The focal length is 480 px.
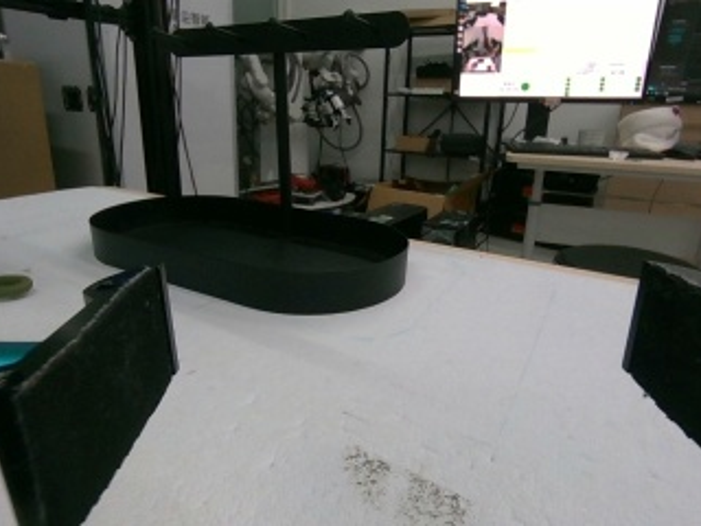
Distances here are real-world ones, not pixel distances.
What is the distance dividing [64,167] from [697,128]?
2799 millimetres

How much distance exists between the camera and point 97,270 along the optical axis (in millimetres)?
377

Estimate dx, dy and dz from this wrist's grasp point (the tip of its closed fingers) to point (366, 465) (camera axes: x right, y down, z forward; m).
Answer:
(-0.002, 0.072, 0.071)

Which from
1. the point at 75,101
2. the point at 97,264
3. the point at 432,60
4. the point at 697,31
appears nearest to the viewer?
the point at 97,264

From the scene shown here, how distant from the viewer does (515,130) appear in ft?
9.958

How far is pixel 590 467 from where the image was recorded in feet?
0.609

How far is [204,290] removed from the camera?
33.5 cm

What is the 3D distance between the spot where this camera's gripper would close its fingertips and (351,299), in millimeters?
201

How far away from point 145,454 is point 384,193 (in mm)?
2606

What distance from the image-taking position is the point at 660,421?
0.214 meters

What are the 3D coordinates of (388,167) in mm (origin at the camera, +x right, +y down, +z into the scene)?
(279, -693, 3468)

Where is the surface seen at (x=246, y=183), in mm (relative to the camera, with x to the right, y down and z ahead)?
(-667, -514, 3057)

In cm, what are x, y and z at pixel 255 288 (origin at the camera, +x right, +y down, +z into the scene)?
(-6.2, 1.7, 31.2)

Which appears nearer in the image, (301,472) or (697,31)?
(301,472)

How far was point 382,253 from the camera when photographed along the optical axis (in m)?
0.418

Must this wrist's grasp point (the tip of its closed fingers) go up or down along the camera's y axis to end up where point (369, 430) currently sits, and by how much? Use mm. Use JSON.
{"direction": "down", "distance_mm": 65}

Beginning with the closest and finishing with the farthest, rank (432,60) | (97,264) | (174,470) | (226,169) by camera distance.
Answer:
1. (174,470)
2. (97,264)
3. (226,169)
4. (432,60)

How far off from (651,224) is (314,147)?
2.509 metres

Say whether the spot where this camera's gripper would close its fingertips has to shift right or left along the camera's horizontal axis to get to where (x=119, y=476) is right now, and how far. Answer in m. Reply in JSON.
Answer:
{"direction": "left", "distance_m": 0.093}

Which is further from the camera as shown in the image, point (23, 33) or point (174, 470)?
point (23, 33)

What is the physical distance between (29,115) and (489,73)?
153.7 centimetres

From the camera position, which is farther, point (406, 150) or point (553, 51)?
point (406, 150)

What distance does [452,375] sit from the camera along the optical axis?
0.246 meters

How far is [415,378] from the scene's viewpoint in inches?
9.58

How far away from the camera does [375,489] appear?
17.3cm

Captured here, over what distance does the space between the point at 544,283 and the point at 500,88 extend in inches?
56.35

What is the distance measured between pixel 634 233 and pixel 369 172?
2126 millimetres
